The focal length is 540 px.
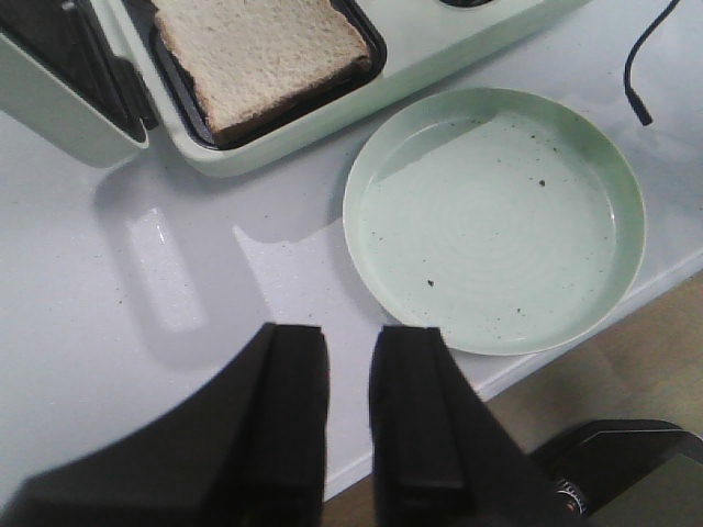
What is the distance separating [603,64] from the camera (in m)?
0.397

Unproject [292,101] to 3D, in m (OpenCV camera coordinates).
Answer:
(-0.037, -0.085, 0.333)

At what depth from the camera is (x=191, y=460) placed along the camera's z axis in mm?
65

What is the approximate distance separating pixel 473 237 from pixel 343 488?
17.0cm

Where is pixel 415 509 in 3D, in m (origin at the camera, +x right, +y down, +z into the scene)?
(0.008, 0.035, 0.070)

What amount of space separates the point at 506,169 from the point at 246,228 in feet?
0.598

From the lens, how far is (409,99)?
39.4 cm

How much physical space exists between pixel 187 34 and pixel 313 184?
0.128m

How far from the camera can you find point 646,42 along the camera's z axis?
401mm

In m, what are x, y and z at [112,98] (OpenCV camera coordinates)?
(-0.129, -0.076, 0.292)

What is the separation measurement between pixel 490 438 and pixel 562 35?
0.402m

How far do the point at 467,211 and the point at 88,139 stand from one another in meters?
0.226

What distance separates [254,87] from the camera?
331 mm

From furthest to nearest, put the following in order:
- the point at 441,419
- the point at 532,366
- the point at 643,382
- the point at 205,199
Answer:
the point at 643,382 → the point at 205,199 → the point at 532,366 → the point at 441,419

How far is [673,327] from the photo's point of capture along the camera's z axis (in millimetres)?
1101

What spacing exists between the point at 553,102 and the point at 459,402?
1.064 feet

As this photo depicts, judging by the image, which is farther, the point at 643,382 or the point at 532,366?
the point at 643,382

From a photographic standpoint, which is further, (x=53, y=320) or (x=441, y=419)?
(x=53, y=320)

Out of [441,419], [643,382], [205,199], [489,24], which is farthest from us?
[643,382]

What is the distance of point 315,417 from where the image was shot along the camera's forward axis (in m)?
0.082

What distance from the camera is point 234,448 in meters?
0.069

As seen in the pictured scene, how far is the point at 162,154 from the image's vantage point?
15.75 inches

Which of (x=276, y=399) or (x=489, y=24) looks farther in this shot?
(x=489, y=24)
